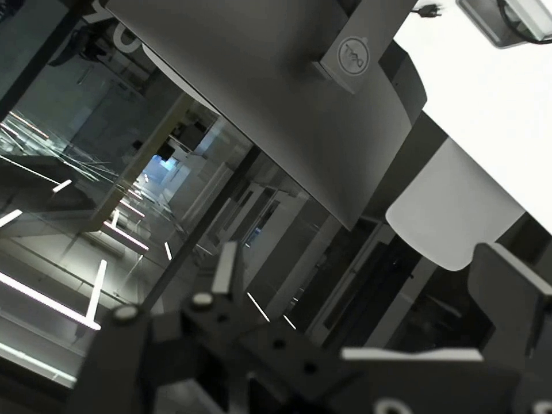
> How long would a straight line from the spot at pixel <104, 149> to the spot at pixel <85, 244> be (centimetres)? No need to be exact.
124 centimetres
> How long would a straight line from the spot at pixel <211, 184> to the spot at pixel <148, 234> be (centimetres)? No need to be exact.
106 centimetres
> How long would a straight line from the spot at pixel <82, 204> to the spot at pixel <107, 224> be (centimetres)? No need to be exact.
38 centimetres
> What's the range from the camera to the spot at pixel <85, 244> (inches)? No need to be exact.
210 inches
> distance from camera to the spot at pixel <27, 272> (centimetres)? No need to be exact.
491 centimetres
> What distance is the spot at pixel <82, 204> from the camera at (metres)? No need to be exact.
5.20 metres
